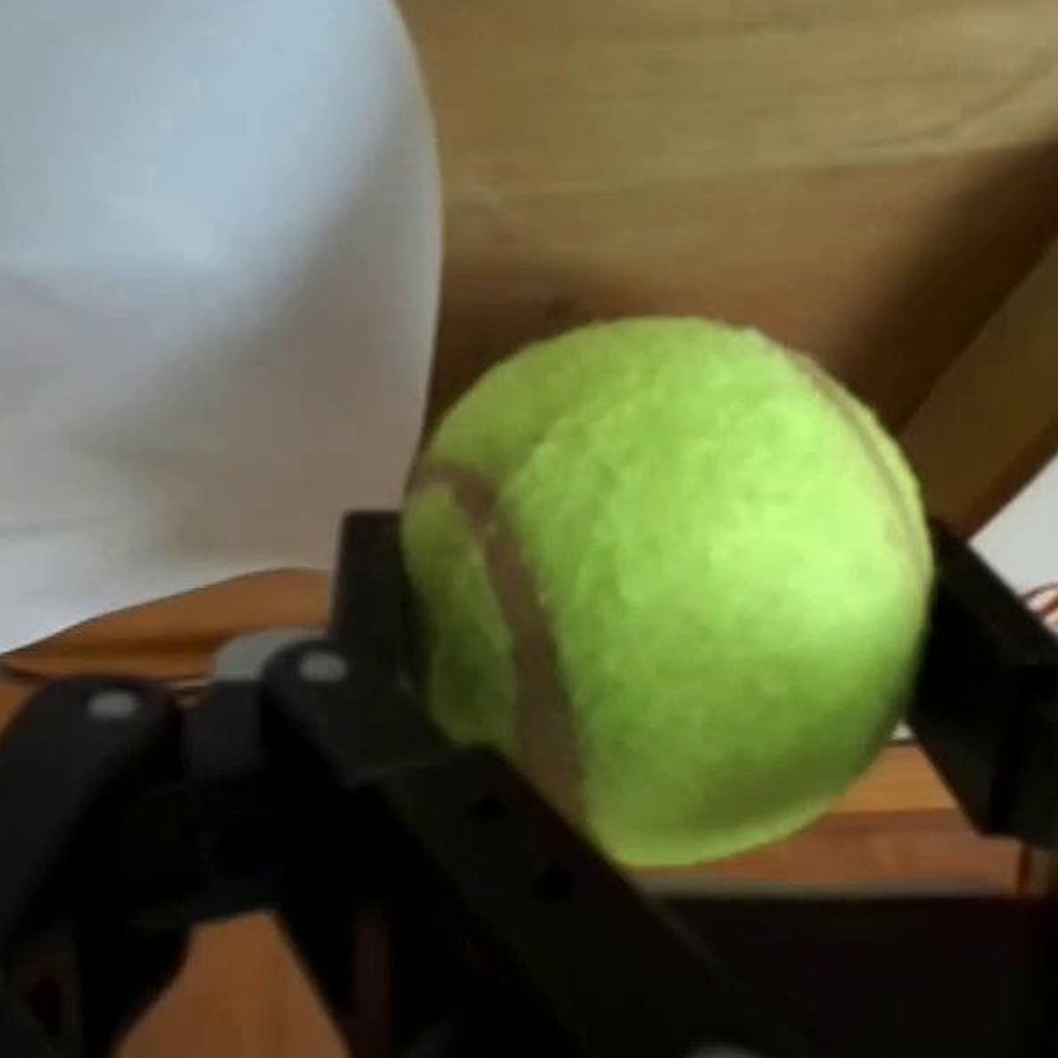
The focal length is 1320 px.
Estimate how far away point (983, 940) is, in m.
0.090
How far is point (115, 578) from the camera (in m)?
0.235
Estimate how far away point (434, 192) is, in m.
0.148
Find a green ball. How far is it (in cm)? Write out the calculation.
Position in the image: (667, 560)
Edges: (447, 413), (886, 738)
Size in the image = sqrt((886 - 447)^2 + (738 - 413)^2) = 546 px
True size ≈ 5.8 cm
Depth = focal length * true size / size in the image = 1320 * 5.8 / 546 = 14.0 cm
